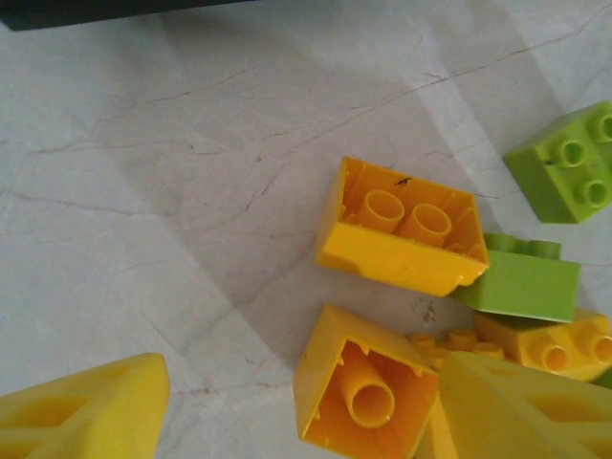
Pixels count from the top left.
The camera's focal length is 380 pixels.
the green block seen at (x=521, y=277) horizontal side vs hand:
right
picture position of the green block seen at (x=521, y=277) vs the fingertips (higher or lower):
higher
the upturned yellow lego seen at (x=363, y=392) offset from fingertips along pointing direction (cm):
1
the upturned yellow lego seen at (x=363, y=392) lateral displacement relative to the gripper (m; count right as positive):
0.02
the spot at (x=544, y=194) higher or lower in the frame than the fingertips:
higher
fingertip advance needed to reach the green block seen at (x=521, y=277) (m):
0.03
